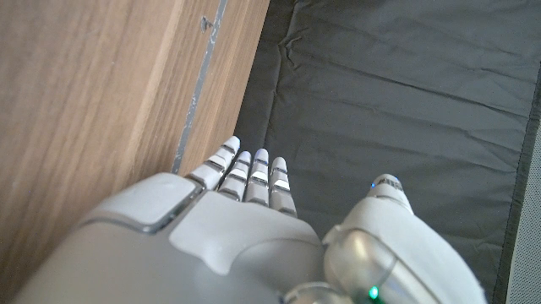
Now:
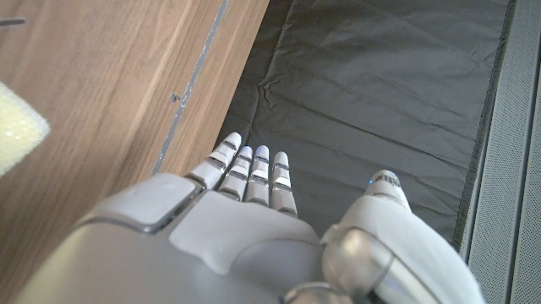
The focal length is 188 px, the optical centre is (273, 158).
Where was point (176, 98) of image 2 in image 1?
[206, 25]
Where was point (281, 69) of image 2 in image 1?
[303, 24]
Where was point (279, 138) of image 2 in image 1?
[306, 101]
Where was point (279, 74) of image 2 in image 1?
[301, 30]
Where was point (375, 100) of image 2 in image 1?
[413, 48]
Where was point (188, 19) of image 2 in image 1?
out of view
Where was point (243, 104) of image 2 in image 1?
[265, 67]
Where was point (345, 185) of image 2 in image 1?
[384, 147]
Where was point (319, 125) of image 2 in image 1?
[350, 82]
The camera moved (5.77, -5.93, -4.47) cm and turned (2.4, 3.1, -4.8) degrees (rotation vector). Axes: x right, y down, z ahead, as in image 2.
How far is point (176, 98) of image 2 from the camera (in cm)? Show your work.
Same point in image 1: (206, 25)
Lens distortion: small, but non-square pixels can throw off triangulation
Depth ≈ 25.7 cm
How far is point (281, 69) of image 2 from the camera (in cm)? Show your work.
Same point in image 1: (303, 24)
Lens distortion: small, but non-square pixels can throw off triangulation
Depth ≈ 57.9 cm
